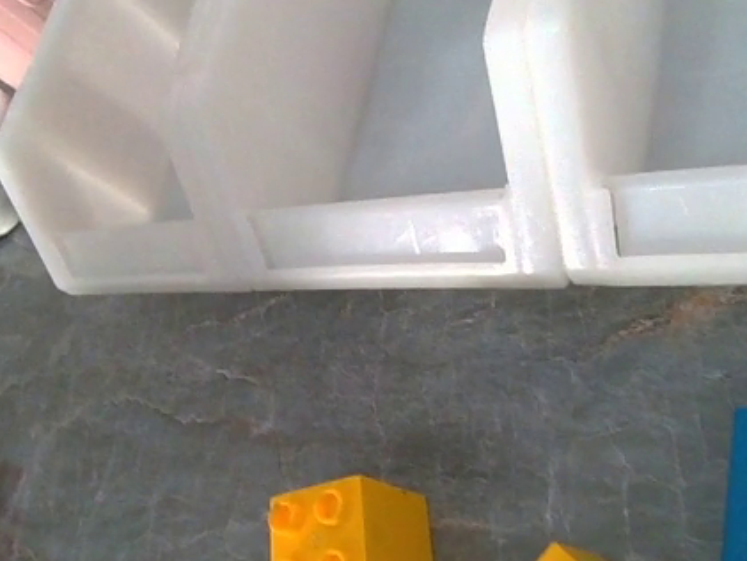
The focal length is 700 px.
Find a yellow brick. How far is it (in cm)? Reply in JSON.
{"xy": [352, 551], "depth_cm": 18.2}
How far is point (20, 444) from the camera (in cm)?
34.6
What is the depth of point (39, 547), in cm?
31.0
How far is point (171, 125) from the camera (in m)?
0.23
